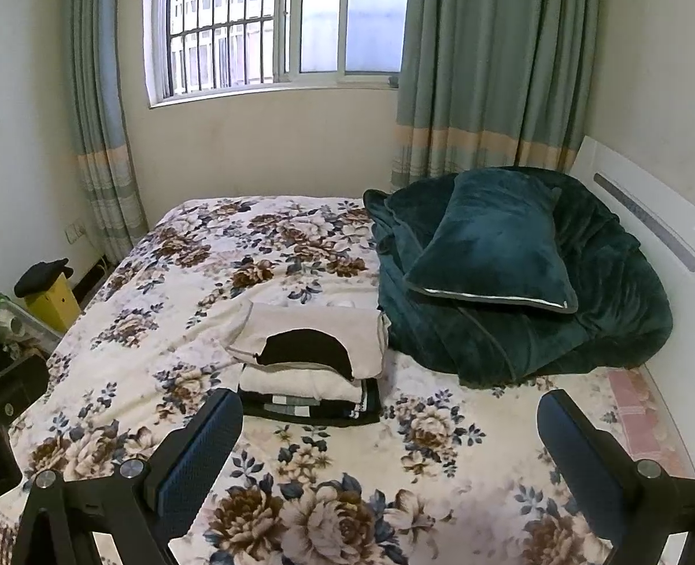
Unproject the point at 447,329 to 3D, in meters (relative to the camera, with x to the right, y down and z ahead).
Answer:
(0.221, 0.105, 0.778)

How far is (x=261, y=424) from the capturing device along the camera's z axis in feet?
2.26

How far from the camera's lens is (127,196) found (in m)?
2.18

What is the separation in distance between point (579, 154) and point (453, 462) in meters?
1.68

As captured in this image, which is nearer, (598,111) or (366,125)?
(598,111)

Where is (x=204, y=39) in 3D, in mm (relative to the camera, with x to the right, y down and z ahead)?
(-1012, -1619, 1897)

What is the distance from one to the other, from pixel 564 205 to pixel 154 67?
254.1 cm

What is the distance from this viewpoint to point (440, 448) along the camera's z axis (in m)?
0.64

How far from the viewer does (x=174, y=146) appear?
6.849 feet

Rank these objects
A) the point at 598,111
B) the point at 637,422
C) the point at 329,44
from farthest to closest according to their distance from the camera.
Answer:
the point at 329,44 > the point at 598,111 > the point at 637,422

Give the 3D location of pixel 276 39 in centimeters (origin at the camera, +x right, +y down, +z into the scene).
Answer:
(-48.2, -148.1, 183.2)

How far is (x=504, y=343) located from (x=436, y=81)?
148.3 centimetres

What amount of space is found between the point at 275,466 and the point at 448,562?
0.36m

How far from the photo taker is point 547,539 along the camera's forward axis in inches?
17.72

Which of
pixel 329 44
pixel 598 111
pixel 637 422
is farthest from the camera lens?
pixel 329 44

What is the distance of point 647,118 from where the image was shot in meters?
0.94

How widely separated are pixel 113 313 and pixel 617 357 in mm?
1480

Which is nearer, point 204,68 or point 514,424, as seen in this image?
point 514,424

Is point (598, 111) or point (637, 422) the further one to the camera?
point (598, 111)

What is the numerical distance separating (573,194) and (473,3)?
3.675 feet

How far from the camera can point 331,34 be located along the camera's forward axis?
1.78 m

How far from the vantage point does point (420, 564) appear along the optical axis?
0.45 m

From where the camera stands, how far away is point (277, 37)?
1.82 m
